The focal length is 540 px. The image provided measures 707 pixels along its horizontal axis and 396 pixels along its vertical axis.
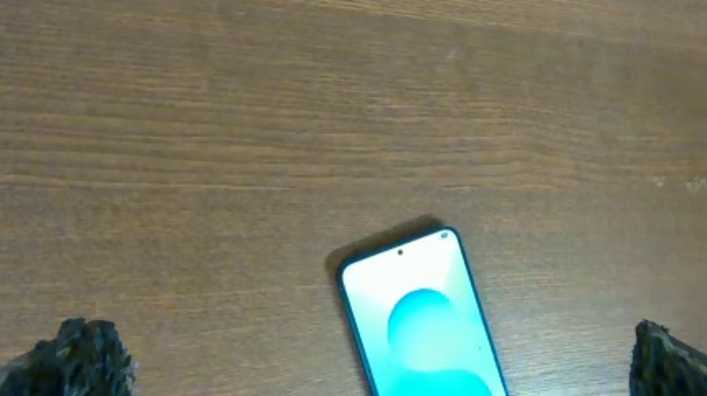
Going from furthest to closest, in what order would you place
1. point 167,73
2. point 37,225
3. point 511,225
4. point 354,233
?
point 511,225, point 354,233, point 167,73, point 37,225

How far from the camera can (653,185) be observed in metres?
0.371

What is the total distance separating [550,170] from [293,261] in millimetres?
178

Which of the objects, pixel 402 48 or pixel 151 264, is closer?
pixel 151 264

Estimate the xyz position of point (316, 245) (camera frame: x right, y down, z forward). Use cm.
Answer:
(-2.0, 2.5, 29.6)

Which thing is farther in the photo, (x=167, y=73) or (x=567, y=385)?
(x=567, y=385)

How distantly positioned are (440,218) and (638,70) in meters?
0.198

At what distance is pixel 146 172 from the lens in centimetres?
27.4

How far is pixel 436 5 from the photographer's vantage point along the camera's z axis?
0.330 meters

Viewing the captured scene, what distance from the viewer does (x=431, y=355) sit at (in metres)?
0.301

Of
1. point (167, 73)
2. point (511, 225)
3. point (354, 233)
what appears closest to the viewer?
point (167, 73)

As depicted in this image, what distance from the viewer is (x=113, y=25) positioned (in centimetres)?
27.4

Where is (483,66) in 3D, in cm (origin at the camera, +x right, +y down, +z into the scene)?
(8.3, -8.4, 33.6)

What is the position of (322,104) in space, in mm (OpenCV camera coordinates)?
(-17, -53, 303)

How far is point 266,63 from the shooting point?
0.295 meters

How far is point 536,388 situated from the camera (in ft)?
1.083

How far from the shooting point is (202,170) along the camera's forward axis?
282mm

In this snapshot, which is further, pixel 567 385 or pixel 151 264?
pixel 567 385

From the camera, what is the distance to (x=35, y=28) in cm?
26.4

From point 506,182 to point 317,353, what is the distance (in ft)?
0.505

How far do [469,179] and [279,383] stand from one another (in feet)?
0.521

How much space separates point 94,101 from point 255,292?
124 millimetres

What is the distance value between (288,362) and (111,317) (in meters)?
0.089
